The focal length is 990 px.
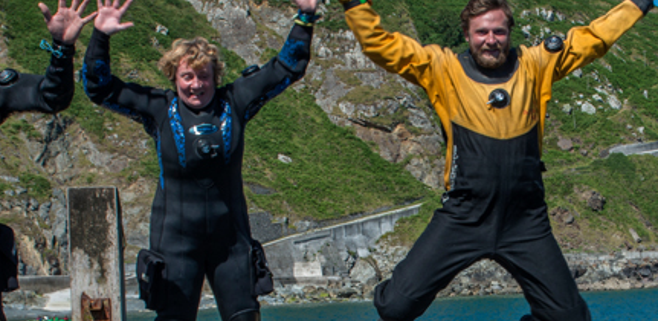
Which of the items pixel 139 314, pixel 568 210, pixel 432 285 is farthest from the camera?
pixel 568 210

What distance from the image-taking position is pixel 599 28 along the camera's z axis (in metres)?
5.62

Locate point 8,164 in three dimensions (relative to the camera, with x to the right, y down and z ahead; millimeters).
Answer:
(-21708, 331, 71938)

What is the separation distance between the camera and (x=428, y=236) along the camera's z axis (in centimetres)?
536

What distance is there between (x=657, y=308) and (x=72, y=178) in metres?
41.7

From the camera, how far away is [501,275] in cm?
6830

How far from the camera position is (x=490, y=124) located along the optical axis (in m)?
5.29

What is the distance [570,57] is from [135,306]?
187 ft

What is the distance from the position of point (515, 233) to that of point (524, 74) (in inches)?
35.0

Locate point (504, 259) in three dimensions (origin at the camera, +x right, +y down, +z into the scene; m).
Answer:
(0.95, 0.53, 5.26)

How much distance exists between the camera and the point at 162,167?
563 cm

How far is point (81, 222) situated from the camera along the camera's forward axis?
10826mm

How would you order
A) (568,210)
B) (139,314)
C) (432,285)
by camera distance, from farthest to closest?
(568,210) → (139,314) → (432,285)

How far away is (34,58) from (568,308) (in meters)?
81.9

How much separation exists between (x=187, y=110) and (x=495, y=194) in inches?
67.4

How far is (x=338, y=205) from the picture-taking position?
7601 cm

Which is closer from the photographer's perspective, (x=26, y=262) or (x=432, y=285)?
(x=432, y=285)

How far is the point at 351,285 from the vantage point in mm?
65497

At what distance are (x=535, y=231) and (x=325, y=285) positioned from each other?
198 ft

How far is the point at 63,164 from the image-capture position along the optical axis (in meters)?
74.0

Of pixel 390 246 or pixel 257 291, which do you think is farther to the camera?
pixel 390 246

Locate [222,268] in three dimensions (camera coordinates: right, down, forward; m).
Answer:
(-0.56, 0.58, 5.45)

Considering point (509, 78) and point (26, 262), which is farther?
point (26, 262)
